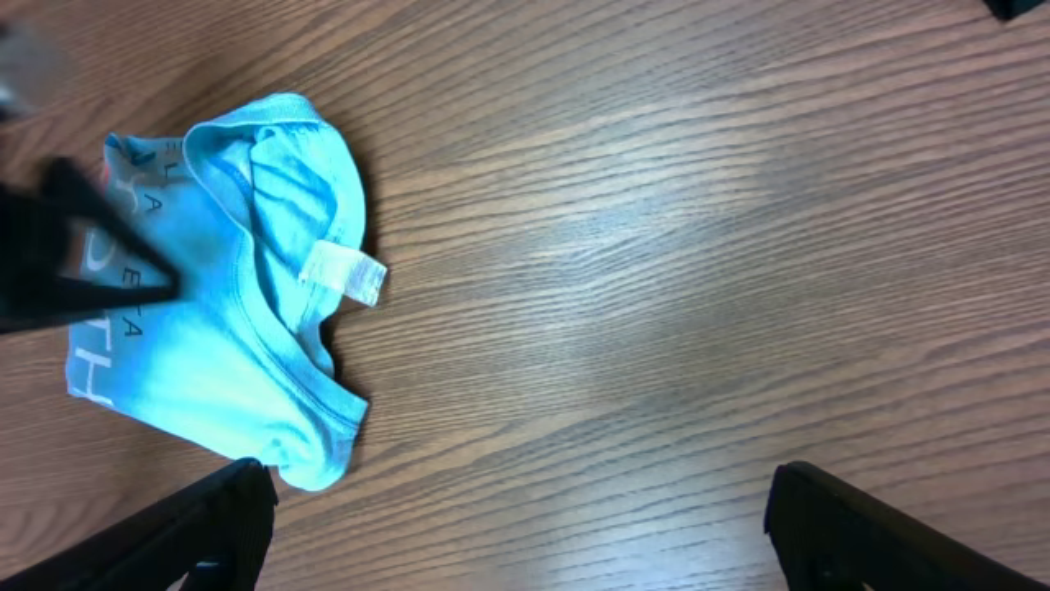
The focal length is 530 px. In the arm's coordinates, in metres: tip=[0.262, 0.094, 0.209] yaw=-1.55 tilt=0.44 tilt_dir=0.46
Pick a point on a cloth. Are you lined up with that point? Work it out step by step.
Cloth: at (209, 363)
Spot straight below the gripper: (595, 342)
Error right in the picture ≈ -0.219 m
Error up in the picture ≈ -0.014 m
Picture right, in the arm's axes = (cos(yaw), sin(yaw)) = (cos(-1.55), sin(-1.55)) = (0.021, -1.000)
Picture up, in the arm's axes = (-sin(yaw), cos(yaw)) = (1.000, 0.021)
Move = error right * picture right + error up * picture up = -0.219 * (0.021, -1.000) + (-0.014) * (1.000, 0.021) = (-0.019, 0.219) m
Goal = tip + move = (0.262, 0.094) + (-0.019, 0.219) = (0.243, 0.313) m
Distance to move = sqrt((-0.019)^2 + 0.219^2) = 0.220 m
Lined up (within 0.02 m)? 0.220 >= 0.02, so no
